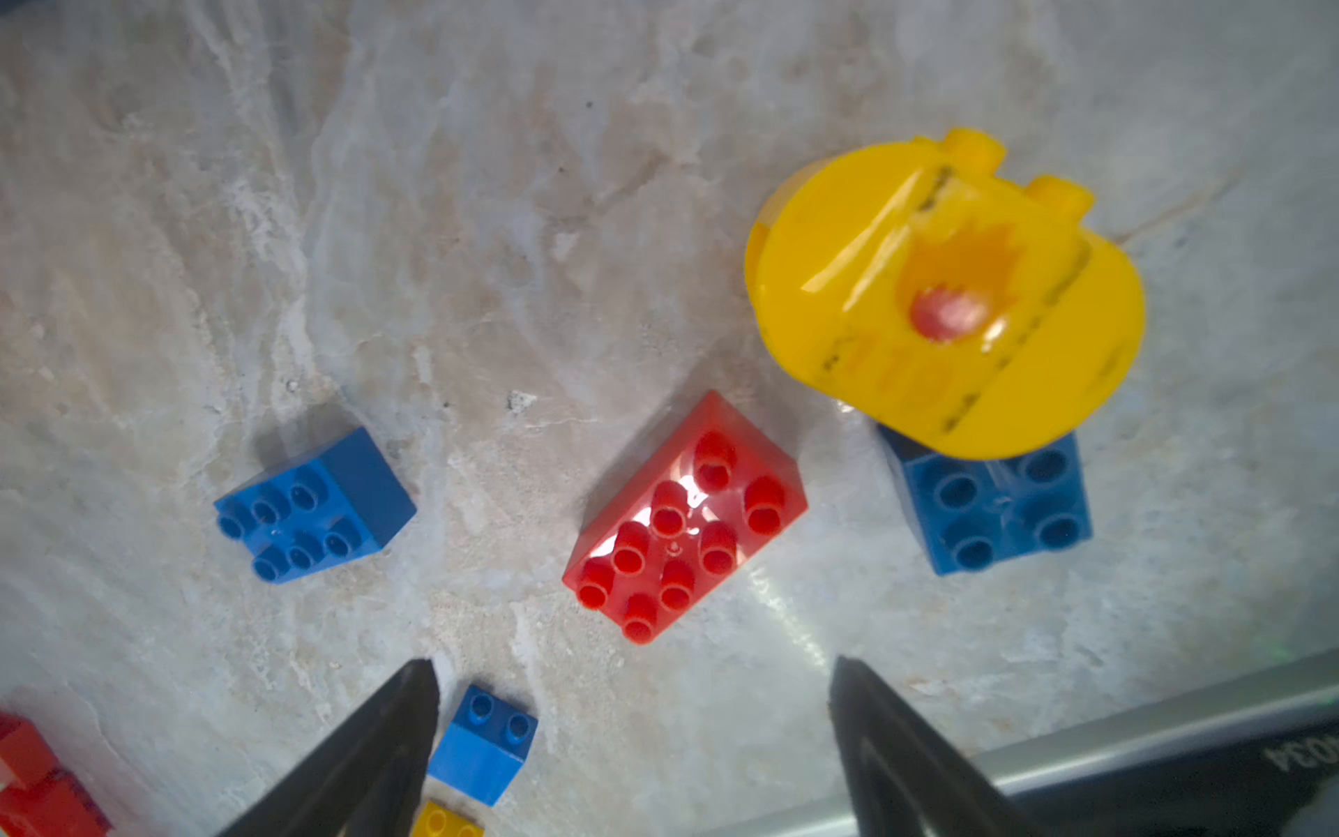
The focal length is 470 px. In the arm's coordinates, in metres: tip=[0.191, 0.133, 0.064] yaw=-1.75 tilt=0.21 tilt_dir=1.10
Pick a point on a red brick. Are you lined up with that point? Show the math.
Red brick: pixel (683, 518)
Spot straight below the gripper: (656, 570)
Gap right in the picture ≈ 0.006 m
Gap up in the picture ≈ 0.016 m
Picture right, in the arm's axes = (cos(yaw), sin(yaw)) = (cos(-1.75), sin(-1.75)) = (-0.178, -0.984)
Picture up, in the arm's axes = (-sin(yaw), cos(yaw)) = (0.984, -0.178)
Move = gap right * picture right + gap up * picture up = 0.006 * (-0.178, -0.984) + 0.016 * (0.984, -0.178) = (0.015, -0.009) m
Target = tip + move = (0.191, 0.133) + (0.015, -0.009) = (0.206, 0.124) m
Length of the move = sqrt(0.015^2 + (-0.009)^2) = 0.017 m
Lined up (within 0.02 m)? 0.017 < 0.02, so yes
